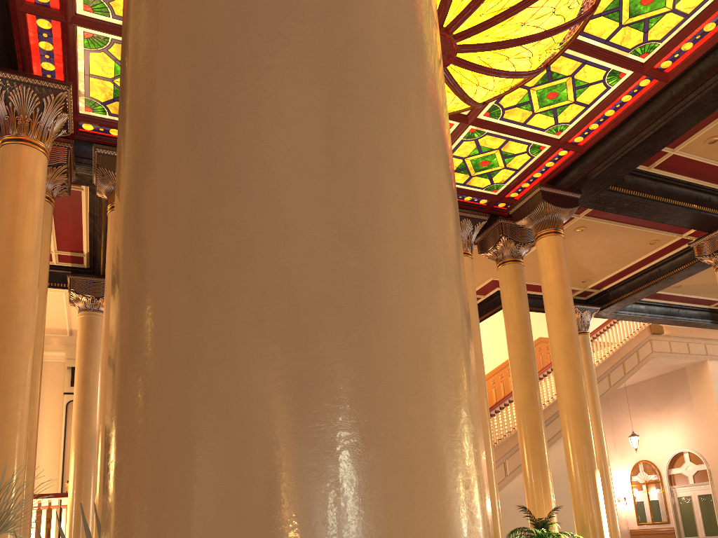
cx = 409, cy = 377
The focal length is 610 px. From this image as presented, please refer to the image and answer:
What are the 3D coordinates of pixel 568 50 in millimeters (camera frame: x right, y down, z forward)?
(1459, -3050, 5674)

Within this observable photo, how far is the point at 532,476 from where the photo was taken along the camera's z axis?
7532mm

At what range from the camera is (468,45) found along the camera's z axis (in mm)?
4764

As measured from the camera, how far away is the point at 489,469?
718 cm

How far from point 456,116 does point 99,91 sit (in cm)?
346

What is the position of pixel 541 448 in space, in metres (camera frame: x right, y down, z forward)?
(1.69, 0.89, 7.60)

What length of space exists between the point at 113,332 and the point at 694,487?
18.7m

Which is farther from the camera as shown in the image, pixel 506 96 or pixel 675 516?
pixel 675 516

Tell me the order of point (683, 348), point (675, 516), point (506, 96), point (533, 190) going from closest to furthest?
point (506, 96), point (533, 190), point (683, 348), point (675, 516)

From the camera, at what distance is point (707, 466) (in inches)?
650

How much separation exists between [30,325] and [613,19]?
549 cm

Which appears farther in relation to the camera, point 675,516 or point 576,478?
point 675,516

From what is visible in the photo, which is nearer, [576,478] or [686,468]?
[576,478]

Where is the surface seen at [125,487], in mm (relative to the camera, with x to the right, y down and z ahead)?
(-212, 83, 463)

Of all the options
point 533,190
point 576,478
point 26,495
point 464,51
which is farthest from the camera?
point 533,190

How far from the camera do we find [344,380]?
45cm

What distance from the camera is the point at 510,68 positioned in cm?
525

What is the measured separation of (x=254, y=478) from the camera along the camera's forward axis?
0.42 meters

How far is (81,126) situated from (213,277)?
6.88 meters

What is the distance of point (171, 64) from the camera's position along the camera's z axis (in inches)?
20.6

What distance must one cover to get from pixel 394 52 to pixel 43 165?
5663 mm

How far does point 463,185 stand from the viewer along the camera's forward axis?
25.6ft

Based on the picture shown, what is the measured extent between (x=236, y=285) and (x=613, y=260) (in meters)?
11.0
